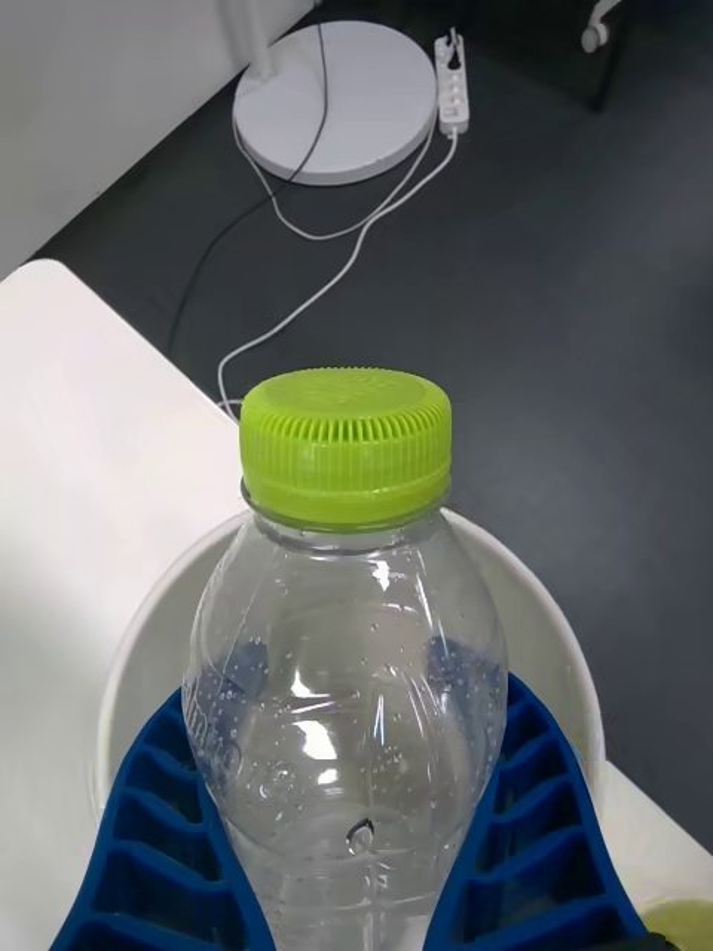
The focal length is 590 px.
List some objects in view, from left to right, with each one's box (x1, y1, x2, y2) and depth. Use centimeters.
- white bucket: [97, 513, 605, 811]; 25.4 cm
- white round lamp base: [233, 21, 437, 186]; 157.7 cm
- white power strip: [435, 28, 469, 137]; 153.9 cm

